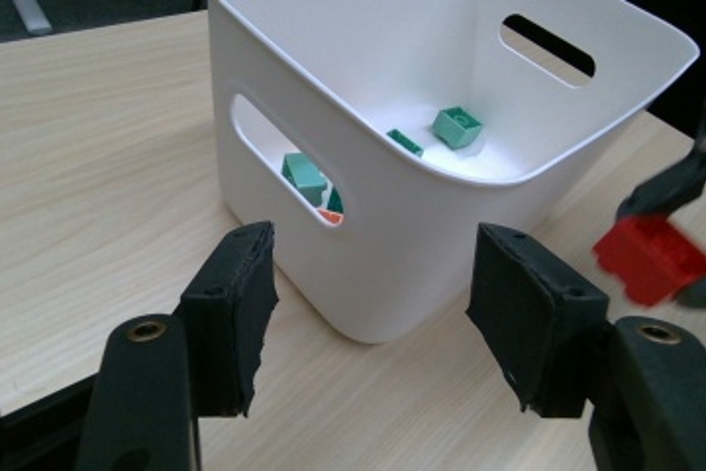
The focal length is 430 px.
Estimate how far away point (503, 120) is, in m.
0.372
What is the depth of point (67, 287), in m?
0.241
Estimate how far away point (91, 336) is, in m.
0.226
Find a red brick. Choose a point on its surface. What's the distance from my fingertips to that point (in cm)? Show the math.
Where the fingertips would meet: pixel (375, 263), depth ≈ 11.4 cm
Red brick: pixel (652, 258), depth ≈ 16.3 cm
Forward = object depth − fingertip depth = 16.3 − 11.4 = 4.9 cm
Right of the fingertips ≈ 11.1 cm
Down from the fingertips ≈ 0.1 cm
Straight-line distance = √(forward² + right² + down²) = √(4.9² + 11.1² + 0.1²) = 12.1 cm
